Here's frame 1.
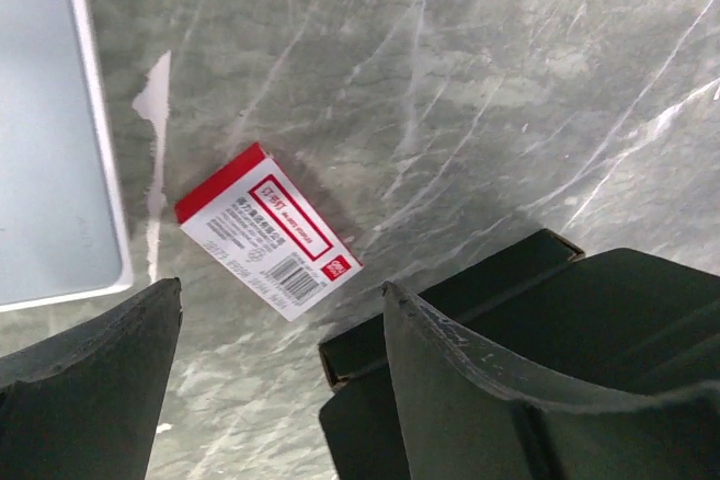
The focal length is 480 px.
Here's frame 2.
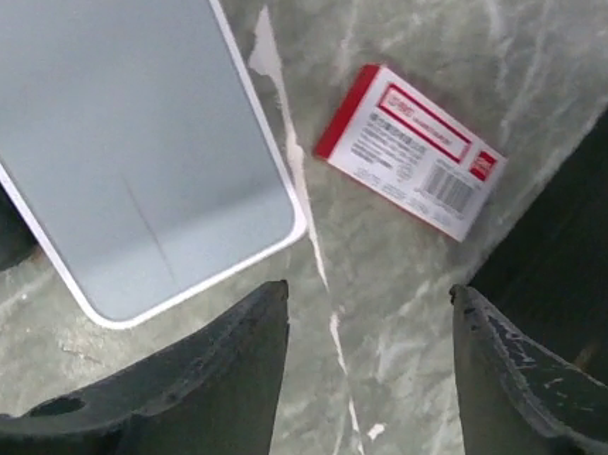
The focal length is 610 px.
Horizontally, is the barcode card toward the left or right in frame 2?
right
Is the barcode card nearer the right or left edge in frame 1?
left
